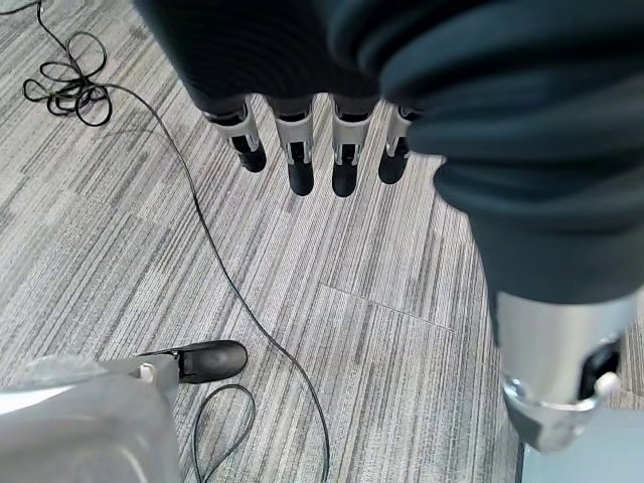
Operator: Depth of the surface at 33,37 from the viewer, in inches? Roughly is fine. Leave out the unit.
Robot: 26
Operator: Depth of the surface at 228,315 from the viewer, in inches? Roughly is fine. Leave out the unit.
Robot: 23
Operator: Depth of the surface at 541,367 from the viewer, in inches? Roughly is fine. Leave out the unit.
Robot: 3
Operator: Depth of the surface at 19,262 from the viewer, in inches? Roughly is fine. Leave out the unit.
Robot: 21
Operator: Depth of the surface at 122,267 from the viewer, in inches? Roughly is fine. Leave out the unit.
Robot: 22
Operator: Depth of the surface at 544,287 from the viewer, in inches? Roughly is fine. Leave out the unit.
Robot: 2
